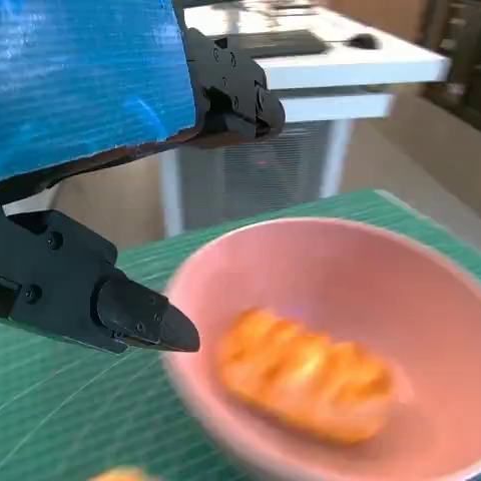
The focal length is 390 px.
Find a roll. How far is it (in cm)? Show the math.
Location: (307, 374)
Opposite edges: (218, 344), (386, 409)
Span in the image = √((386 − 218)² + (409 − 344)²) = 180 px
Real span ≈ 10.5 cm
Distance = focal length × real span / span in the image = 390 × 10.5 / 180 = 22.8 cm
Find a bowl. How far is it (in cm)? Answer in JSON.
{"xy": [447, 332], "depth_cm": 24.3}
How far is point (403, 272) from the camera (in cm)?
27.6
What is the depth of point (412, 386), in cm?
24.4
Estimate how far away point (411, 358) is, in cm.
25.6
